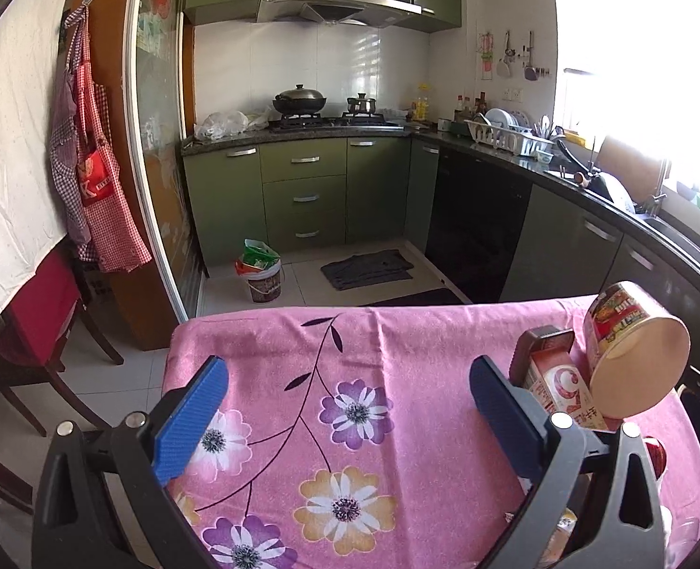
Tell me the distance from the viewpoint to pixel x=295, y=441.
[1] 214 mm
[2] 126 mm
[1]
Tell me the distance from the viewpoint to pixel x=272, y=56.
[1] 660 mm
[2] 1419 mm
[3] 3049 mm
[2]
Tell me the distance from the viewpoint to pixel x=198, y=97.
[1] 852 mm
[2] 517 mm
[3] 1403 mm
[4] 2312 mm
[3]
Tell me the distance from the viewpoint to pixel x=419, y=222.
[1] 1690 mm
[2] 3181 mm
[1]
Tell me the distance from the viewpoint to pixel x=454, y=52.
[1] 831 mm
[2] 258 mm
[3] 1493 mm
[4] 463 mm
[3]
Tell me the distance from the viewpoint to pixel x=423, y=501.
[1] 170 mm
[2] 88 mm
[1]
